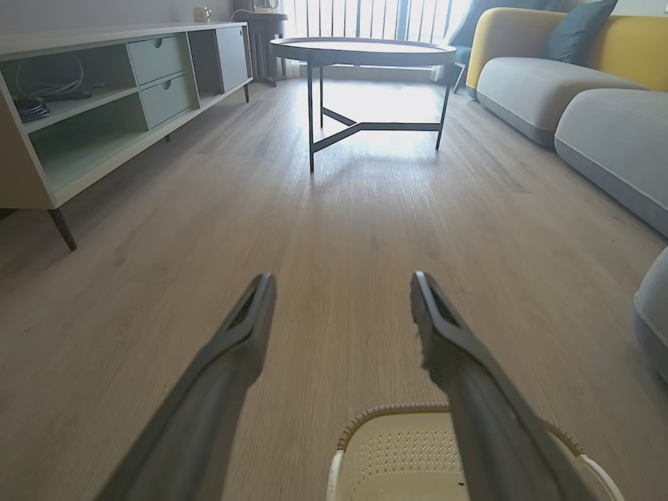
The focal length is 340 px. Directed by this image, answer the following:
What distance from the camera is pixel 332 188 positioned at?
1313 millimetres

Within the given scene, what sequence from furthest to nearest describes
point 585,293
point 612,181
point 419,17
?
point 419,17
point 612,181
point 585,293

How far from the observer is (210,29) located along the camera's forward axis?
169.3cm

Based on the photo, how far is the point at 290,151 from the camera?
163.6 cm

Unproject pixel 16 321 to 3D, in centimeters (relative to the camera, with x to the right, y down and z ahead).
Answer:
(-72.1, 16.2, 79.2)

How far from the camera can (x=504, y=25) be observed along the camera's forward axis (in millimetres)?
2186

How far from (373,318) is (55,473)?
603mm

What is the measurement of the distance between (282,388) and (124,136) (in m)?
1.129

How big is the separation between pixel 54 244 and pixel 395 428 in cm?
111.7

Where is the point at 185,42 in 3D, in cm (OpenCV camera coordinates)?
(-64.5, -90.3, 146.7)

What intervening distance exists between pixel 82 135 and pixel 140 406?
111.8cm

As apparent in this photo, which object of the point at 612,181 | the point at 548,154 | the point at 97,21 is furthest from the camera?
the point at 548,154

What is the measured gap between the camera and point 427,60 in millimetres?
1180

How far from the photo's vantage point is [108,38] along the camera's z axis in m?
1.043

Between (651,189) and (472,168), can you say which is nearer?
(651,189)

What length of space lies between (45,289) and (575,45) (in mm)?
2766

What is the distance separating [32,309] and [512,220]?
4.470 feet

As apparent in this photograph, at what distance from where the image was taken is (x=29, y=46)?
0.831 m

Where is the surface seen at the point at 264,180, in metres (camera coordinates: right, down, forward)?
(-0.280, -0.283, 1.379)

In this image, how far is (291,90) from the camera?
2.730 metres

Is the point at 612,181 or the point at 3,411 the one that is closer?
the point at 3,411

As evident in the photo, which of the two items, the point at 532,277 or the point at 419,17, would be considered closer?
the point at 532,277

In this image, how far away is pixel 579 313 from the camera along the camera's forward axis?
0.766m
